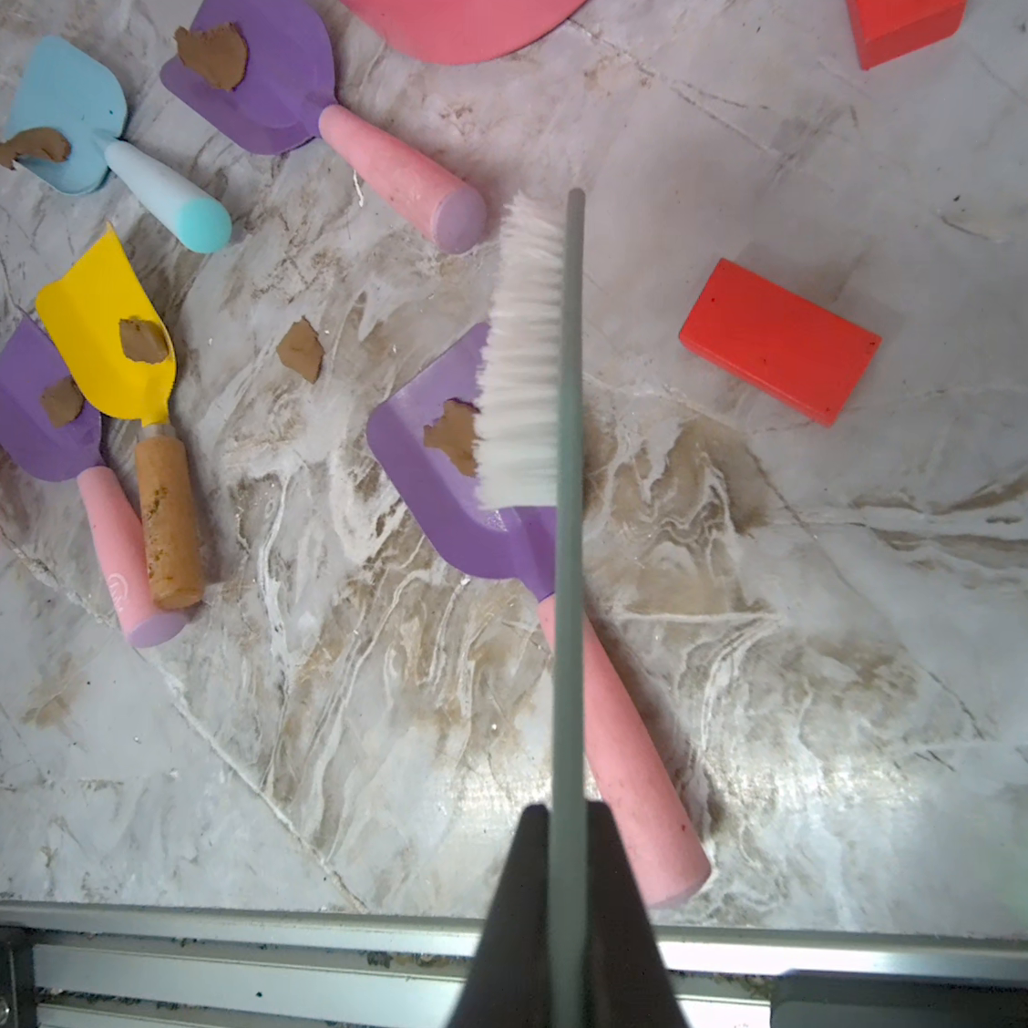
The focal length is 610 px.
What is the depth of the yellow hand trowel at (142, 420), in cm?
32.9
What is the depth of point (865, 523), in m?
0.208
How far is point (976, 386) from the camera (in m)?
0.198
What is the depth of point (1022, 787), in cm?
19.0
